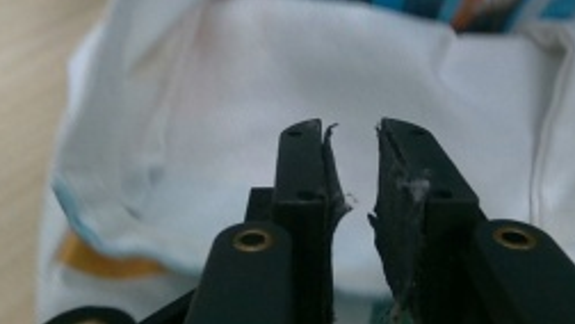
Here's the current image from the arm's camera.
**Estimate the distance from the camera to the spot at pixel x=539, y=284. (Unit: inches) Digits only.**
2.4

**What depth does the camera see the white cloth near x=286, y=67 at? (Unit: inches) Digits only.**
8.3

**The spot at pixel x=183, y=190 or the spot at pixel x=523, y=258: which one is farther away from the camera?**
spot at pixel x=183, y=190

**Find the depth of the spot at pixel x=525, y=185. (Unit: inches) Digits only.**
7.7

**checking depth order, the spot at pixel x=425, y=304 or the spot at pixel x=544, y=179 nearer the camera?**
spot at pixel x=425, y=304

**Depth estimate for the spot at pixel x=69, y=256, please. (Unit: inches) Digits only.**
6.7

